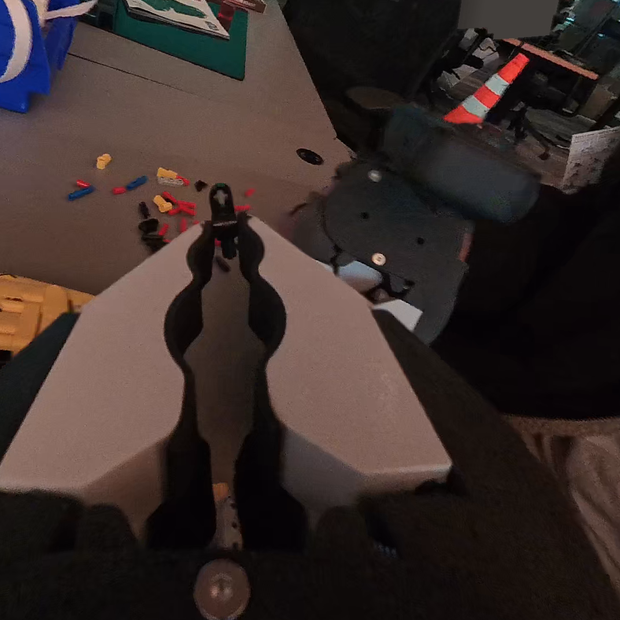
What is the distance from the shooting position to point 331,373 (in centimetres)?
8.4

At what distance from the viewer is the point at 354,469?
0.07 m

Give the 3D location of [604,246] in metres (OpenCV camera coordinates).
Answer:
(0.174, -0.043, 0.319)

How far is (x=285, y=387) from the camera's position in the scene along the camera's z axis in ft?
0.26

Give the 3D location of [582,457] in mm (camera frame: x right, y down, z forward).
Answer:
(159, 86, 330)

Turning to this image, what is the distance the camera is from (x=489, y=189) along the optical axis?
16.4cm

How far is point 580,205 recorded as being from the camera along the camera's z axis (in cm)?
36.2

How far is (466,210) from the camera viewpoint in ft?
0.56

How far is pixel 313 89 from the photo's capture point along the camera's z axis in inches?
29.22

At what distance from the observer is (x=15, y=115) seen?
0.36 m

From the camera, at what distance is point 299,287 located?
0.338ft

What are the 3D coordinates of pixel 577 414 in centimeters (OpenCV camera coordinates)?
(15.7, 6.0, 32.7)
